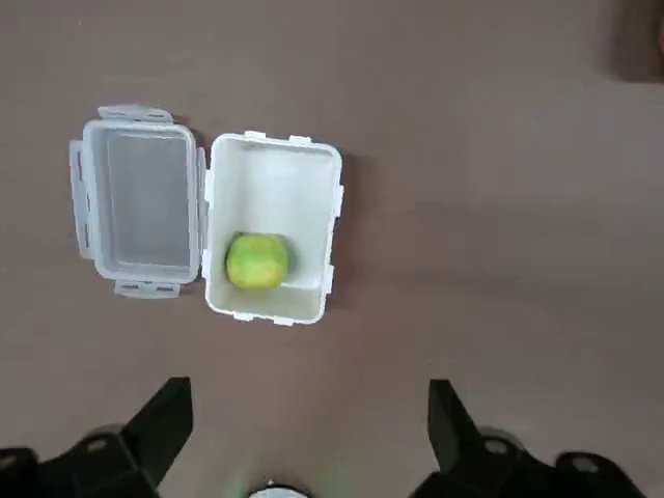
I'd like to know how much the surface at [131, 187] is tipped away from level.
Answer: 2 deg
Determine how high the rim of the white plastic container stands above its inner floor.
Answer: 0.097 meters
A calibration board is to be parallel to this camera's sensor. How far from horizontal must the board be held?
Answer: 13 deg
